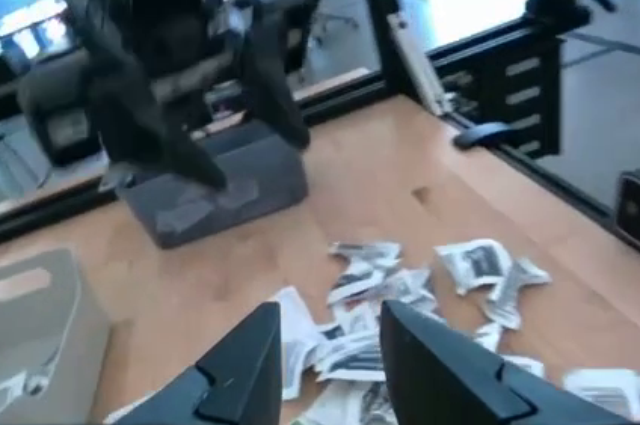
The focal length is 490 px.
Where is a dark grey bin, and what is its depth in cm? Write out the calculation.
Position in the image: (181, 211)
Endpoints: (133, 212), (300, 153)
Span in pixels = √((300 - 133)² + (212 - 153)²) = 177 px
Physical span ≈ 17.8 cm
Distance = focal length × physical span / span in pixels = 490 × 17.8 / 177 = 49.3 cm
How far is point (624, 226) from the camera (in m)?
0.318
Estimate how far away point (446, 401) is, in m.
0.073
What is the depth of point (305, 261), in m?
0.424
